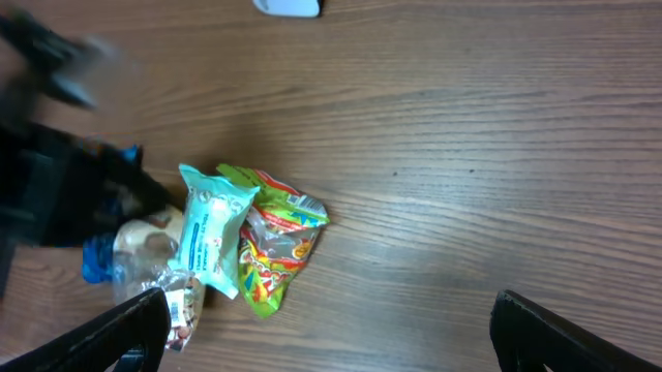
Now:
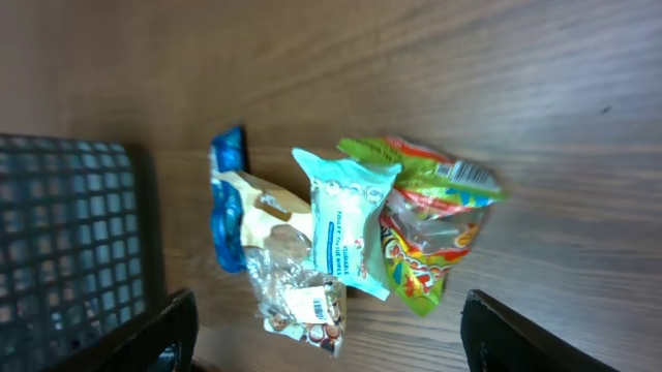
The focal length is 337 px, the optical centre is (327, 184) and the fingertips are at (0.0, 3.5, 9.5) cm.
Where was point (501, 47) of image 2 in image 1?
[343, 123]
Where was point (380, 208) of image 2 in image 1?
[240, 219]
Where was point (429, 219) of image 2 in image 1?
[276, 233]
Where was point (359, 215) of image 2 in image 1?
[221, 219]
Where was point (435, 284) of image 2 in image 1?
[276, 290]
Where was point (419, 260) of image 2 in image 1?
[264, 264]
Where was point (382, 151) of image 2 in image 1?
[251, 179]
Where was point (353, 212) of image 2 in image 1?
[217, 216]
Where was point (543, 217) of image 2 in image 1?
[356, 242]
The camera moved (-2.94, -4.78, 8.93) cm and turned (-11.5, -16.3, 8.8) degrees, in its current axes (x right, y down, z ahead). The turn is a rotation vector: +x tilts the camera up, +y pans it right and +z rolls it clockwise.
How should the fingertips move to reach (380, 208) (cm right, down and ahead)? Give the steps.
Same point in image 1: (240, 219)
Lens distortion: small
Without the rotation = (240, 219) rotated by (11.5, 16.3, -8.8) degrees = (339, 156)
Parallax in y = 156 - 208 = -52 px
Pixels from centre = 156 - 184 = -28 px
Depth = (focal length × move down - pixels from centre × move ahead) / parallax = (337 × (-4.78) - (-28) × 8.93) / (-52) = (-1610.86 - (-250.04)) / (-52) = -1360.82 / (-52) = 26.2 cm
Right of the camera = (x - centre x) × depth / focal length = (380 - 327) × 26.2 / 337 = 4.1 cm
Down from the camera = (y - centre y) × depth / focal length = (208 - 184) × 26.2 / 337 = 1.9 cm
From the fingertips = (right, down, depth) - fingertips = (4.1, 1.9, 26.2) - (0.0, 3.5, 9.5) = (4.1, -1.6, 16.7) cm
Would the fingertips close on that exact spot? no
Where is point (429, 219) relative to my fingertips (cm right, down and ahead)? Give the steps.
Same point in image 1: (276, 233)
Lens distortion: small
Without the rotation = (276, 233) rotated by (11.5, 16.3, -8.8) degrees = (375, 165)
Parallax in x = 375 - 429 = -54 px
Pixels from centre = 375 - 327 = 48 px
Depth = (focal length × move right - pixels from centre × move ahead) / parallax = (337 × (-2.94) - 48 × 8.93) / (-54) = (-990.78 - 428.64) / (-54) = -1419.42 / (-54) = 26.3 cm
Right of the camera = (x - centre x) × depth / focal length = (429 - 327) × 26.3 / 337 = 8.0 cm
Down from the camera = (y - centre y) × depth / focal length = (219 - 184) × 26.3 / 337 = 2.7 cm
From the fingertips = (right, down, depth) - fingertips = (8.0, 2.7, 26.3) - (0.0, 3.5, 9.5) = (8.0, -0.8, 16.8) cm
Would the fingertips close on that exact spot? no
